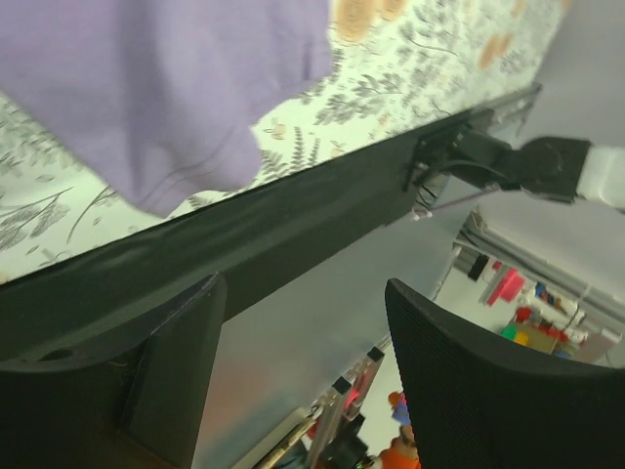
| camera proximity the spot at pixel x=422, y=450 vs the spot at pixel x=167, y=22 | the spot at pixel x=422, y=450 |
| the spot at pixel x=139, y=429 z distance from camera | 3.0 inches |
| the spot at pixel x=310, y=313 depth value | 17.8 inches |
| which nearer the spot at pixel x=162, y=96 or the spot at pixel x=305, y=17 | the spot at pixel x=162, y=96 |
